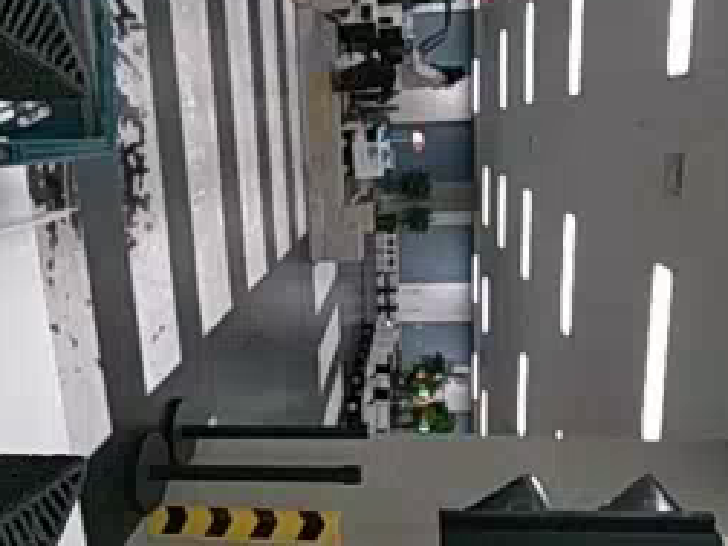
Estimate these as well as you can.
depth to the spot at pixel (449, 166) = 14.08 m
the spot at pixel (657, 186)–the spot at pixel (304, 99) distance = 3.59 m
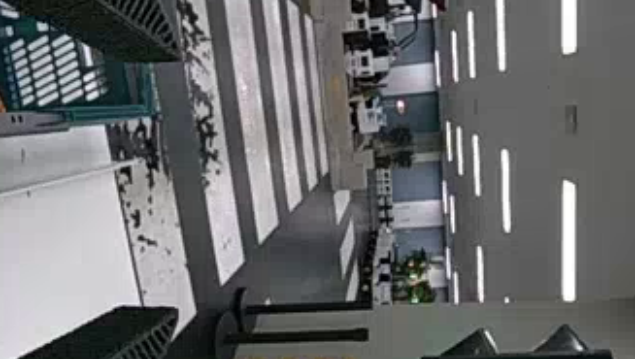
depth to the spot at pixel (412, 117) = 13.85 m
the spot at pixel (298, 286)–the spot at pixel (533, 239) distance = 2.94 m
